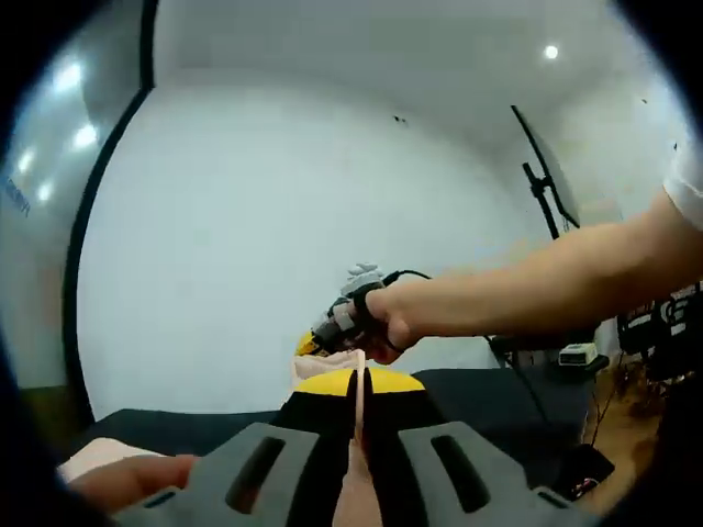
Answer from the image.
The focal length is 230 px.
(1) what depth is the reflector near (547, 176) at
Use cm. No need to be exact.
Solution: 44 cm
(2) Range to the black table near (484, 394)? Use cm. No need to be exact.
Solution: 45 cm
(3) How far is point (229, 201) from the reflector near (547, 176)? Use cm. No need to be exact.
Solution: 103 cm
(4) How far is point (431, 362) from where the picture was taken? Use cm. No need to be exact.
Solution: 92 cm
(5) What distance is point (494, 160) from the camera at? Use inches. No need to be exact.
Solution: 81 in
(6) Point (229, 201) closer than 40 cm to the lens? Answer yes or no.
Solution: no
